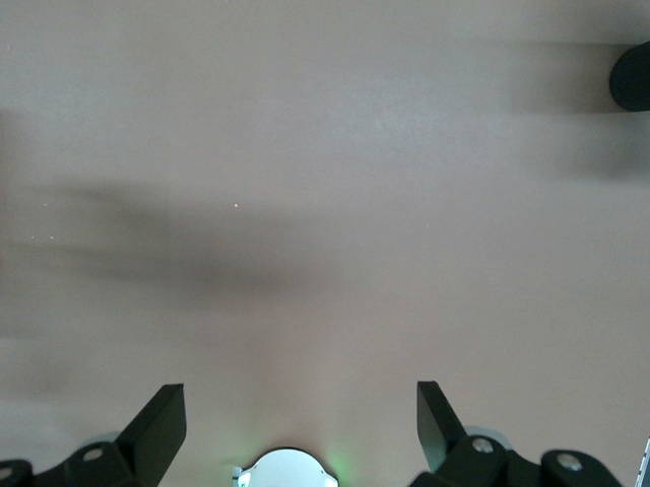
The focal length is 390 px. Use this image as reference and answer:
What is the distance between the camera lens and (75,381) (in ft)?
2.34

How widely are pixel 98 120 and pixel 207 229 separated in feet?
0.79

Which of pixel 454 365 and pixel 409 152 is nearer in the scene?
pixel 409 152

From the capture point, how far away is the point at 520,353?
691 millimetres

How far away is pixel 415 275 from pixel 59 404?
2.278ft

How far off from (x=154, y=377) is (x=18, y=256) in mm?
311

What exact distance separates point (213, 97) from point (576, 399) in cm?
81.6

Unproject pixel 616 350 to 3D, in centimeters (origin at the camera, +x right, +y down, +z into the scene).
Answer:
(51.2, 18.7, 68.8)

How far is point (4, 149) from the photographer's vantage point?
62.4 centimetres

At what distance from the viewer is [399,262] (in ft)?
2.16

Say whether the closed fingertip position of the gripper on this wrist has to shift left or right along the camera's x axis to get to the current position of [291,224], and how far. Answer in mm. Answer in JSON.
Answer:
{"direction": "left", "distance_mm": 47}

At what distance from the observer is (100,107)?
0.61 m

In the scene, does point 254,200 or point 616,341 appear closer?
point 254,200

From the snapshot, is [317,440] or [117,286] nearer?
[117,286]

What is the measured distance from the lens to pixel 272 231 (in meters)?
0.65

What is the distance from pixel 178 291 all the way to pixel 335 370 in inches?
12.14

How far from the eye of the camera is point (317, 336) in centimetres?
68.8

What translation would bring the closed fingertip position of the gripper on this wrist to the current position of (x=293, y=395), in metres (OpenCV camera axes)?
(-0.052, 0.214, 0.549)

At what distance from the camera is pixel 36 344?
69.7 centimetres

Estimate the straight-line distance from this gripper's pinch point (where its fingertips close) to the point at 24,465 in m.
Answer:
0.09

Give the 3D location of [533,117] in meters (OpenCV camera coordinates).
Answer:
(0.320, -0.199, 0.606)

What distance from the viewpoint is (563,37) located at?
1.905ft

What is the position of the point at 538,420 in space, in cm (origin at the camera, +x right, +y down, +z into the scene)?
(39.1, 32.5, 71.9)

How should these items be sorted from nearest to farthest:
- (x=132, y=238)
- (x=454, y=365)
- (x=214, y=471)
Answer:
(x=132, y=238)
(x=454, y=365)
(x=214, y=471)

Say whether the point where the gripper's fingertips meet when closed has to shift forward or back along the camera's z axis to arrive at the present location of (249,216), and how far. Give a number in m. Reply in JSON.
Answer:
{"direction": "forward", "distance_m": 0.480}

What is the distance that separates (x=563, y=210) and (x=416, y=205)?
9.43 inches

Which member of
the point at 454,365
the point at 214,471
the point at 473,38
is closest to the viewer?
the point at 473,38
